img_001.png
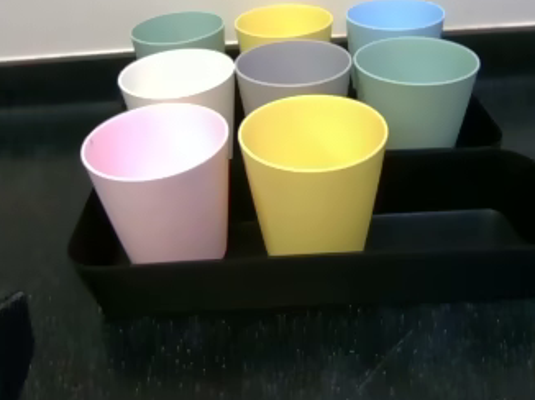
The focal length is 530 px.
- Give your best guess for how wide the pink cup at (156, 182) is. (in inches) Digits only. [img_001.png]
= 2.6
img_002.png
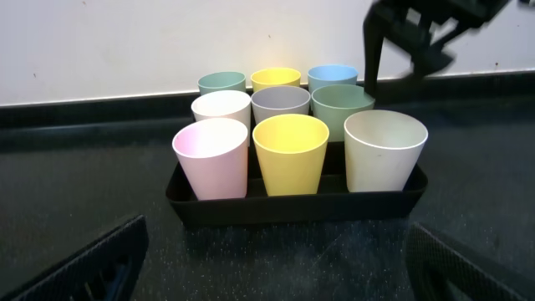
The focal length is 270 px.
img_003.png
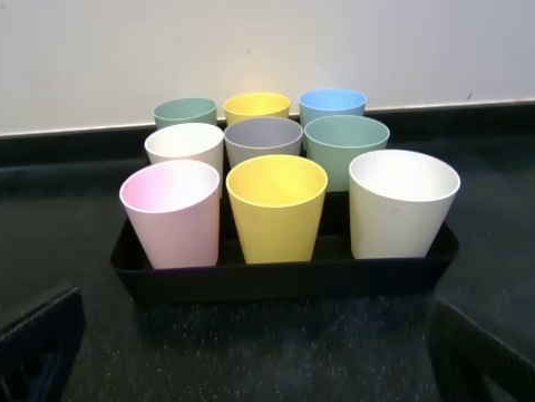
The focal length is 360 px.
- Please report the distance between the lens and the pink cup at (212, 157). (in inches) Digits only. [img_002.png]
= 9.5
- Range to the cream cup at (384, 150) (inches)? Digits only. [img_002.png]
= 9.3
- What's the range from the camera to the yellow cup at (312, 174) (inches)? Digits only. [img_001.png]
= 9.3
